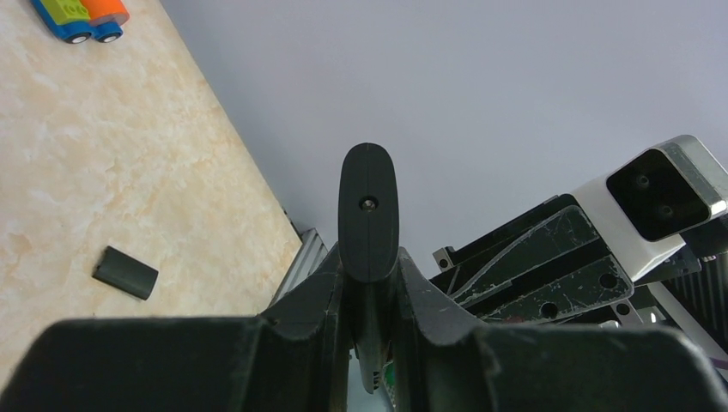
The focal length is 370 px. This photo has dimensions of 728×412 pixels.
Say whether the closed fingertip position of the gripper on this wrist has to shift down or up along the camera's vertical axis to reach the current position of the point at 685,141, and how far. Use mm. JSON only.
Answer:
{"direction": "up", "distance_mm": 51}

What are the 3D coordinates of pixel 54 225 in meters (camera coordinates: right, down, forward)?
(-0.311, 0.019, 0.361)

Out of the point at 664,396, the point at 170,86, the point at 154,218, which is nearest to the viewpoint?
the point at 664,396

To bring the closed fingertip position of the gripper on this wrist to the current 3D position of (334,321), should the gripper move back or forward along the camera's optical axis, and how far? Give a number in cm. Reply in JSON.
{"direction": "back", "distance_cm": 6.4}

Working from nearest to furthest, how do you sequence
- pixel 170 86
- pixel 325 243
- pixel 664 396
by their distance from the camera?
1. pixel 664 396
2. pixel 170 86
3. pixel 325 243

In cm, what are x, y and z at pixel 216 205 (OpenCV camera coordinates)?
(-24.5, -0.1, 59.2)

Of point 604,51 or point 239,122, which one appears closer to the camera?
point 604,51

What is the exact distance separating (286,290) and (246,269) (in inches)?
4.15

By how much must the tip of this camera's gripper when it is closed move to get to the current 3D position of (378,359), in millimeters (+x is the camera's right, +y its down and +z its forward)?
(3, 32, -24)

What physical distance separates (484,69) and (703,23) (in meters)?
0.354

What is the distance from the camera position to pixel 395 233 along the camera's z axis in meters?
0.089

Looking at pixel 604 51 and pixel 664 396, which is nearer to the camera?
pixel 664 396

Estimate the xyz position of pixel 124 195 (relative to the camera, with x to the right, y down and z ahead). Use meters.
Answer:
(-0.297, -0.013, 0.444)

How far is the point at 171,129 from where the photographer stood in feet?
1.813

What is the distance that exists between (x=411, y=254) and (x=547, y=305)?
680 mm

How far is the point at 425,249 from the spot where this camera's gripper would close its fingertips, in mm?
720

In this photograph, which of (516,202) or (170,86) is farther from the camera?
(516,202)

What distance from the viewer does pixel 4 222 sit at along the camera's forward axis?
0.325 m

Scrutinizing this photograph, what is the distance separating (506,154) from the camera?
0.741 metres

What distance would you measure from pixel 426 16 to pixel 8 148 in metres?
0.604

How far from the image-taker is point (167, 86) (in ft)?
1.901

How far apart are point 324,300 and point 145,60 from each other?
61.3 centimetres

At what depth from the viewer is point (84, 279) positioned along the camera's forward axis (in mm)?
370

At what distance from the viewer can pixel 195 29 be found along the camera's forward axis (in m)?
0.692

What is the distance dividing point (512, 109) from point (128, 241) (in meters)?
0.656

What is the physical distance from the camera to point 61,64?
0.424 meters

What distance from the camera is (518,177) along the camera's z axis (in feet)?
2.490
